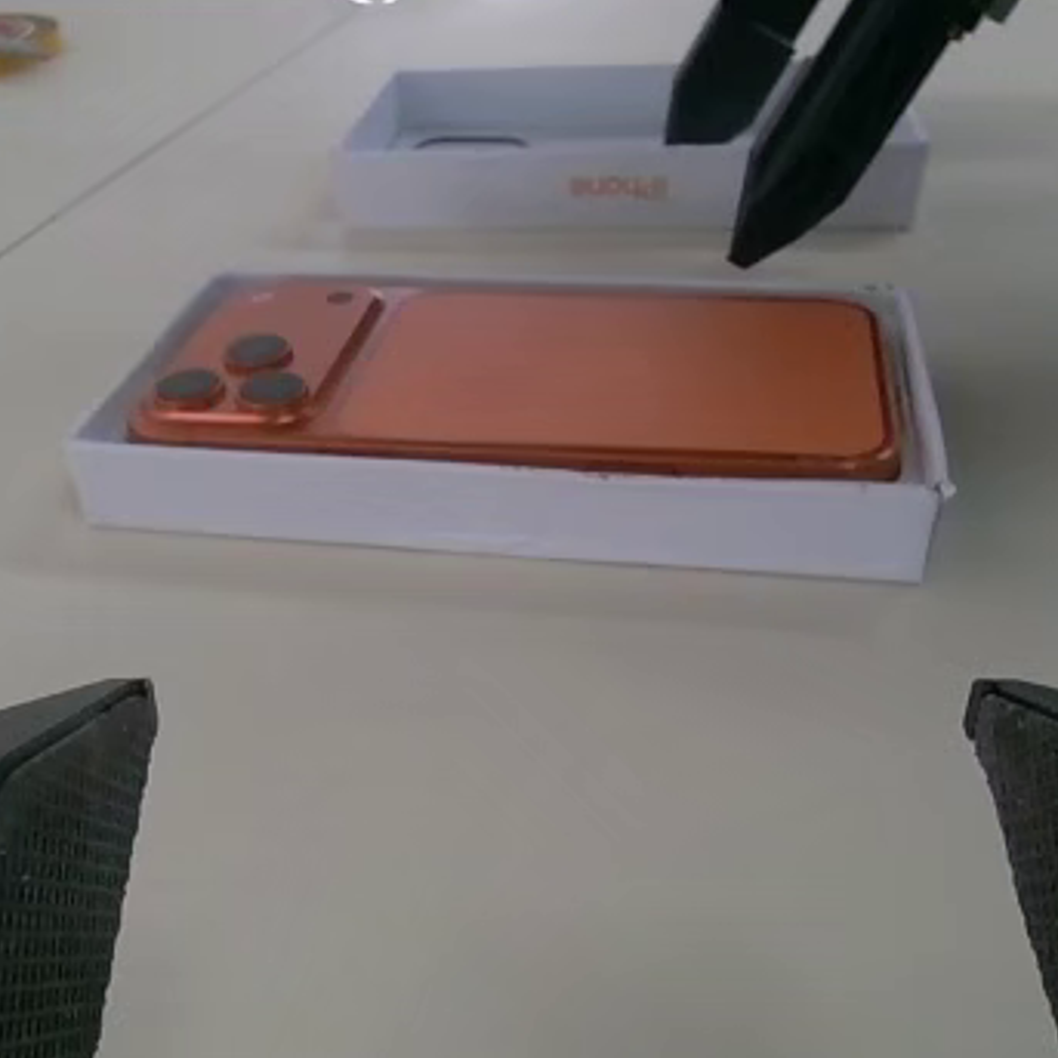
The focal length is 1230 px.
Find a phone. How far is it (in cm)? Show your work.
Pixel: (482, 374)
Endpoints: (164, 361), (897, 391)
Span in pixels = √((897 − 164)² + (391 − 361)²) = 734 px
Actual span ≈ 15.6 cm
Depth = focal length × actual span ÷ span in pixels = 1230 × 15.6 ÷ 734 = 26.1 cm
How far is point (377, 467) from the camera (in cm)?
23.8
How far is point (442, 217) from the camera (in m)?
0.385
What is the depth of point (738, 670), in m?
0.211
